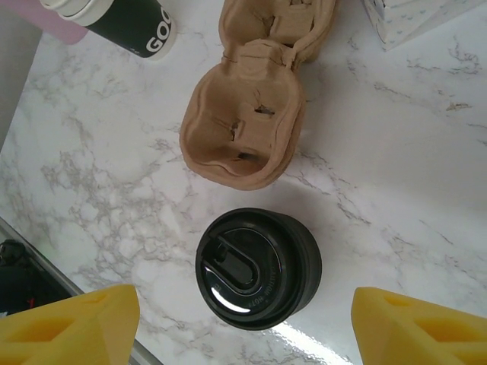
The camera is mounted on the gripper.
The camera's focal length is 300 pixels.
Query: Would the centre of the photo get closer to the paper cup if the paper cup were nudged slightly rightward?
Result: yes
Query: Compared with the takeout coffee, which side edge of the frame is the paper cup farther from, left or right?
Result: right
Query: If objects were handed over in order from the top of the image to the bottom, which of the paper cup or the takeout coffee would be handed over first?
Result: the paper cup
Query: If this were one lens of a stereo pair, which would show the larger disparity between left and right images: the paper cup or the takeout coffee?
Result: the takeout coffee
